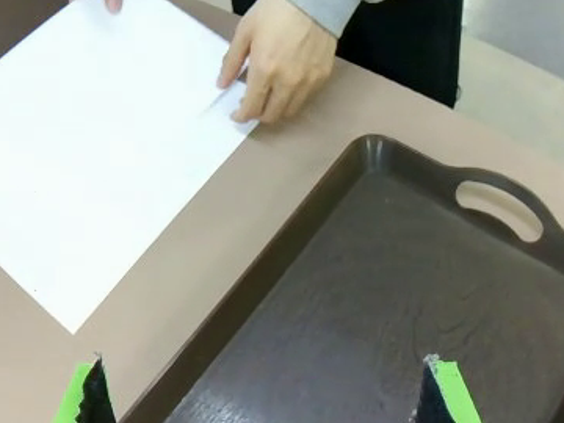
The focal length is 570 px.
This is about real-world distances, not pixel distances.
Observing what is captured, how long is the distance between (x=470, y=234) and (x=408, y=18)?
0.368 m

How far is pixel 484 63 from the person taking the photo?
175.8 cm

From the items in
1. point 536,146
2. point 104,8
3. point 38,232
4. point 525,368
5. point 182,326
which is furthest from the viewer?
point 536,146

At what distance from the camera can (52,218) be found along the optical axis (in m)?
0.533

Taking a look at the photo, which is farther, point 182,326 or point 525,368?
point 182,326

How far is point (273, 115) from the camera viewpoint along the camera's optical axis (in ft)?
1.731

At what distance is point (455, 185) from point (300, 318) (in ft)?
0.586

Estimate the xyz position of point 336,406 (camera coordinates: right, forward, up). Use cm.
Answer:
(4.2, 41.2, -14.8)

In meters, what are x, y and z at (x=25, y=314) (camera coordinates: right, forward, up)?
(-0.237, 0.483, -0.096)

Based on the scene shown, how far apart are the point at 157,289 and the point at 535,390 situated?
1.071ft

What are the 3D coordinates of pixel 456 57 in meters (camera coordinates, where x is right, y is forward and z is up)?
(0.276, 0.839, 0.241)

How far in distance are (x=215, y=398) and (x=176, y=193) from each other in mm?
201

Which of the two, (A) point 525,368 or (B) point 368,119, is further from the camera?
(B) point 368,119

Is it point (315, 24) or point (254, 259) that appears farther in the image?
point (315, 24)

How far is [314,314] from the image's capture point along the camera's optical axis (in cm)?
45.2

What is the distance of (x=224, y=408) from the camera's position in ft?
1.376

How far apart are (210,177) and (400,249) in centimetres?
19.1

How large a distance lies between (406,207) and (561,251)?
14.3cm

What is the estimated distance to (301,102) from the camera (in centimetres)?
53.4

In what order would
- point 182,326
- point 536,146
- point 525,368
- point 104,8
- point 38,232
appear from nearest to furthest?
point 525,368
point 182,326
point 38,232
point 104,8
point 536,146

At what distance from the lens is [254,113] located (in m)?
0.523

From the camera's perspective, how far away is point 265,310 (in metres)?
0.458

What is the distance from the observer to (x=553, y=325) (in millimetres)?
423
